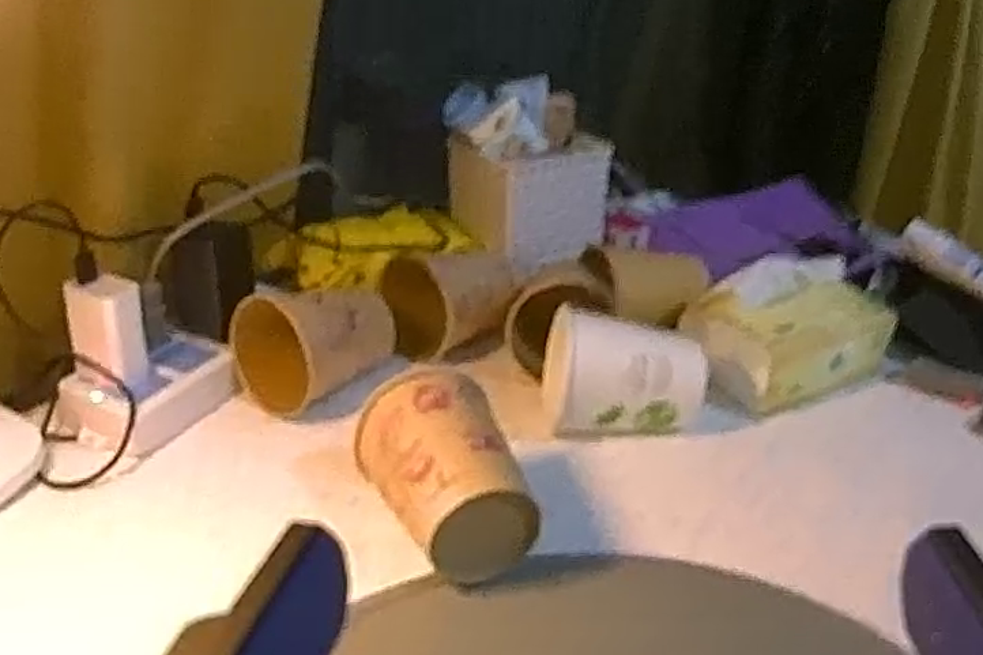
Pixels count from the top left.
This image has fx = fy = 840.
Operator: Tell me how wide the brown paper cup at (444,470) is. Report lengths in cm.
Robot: about 6.1 cm
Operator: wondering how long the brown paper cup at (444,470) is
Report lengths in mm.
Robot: about 104 mm
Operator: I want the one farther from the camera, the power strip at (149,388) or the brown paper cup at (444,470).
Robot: the power strip
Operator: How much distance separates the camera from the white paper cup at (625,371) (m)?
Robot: about 0.460 m
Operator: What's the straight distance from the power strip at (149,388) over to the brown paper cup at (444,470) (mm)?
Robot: about 207 mm
